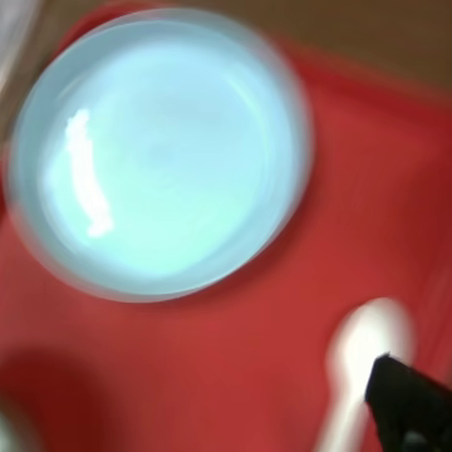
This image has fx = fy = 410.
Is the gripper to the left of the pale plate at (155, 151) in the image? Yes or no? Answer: No.
